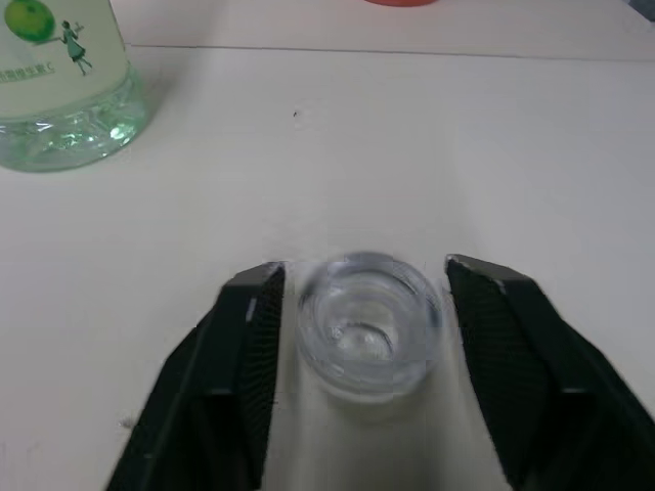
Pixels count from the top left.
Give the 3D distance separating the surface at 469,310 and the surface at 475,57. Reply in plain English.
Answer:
Somewhere around 0.175 m.
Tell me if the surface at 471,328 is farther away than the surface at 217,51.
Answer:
No.
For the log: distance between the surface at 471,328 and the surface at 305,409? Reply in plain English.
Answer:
It's about 0.043 m.
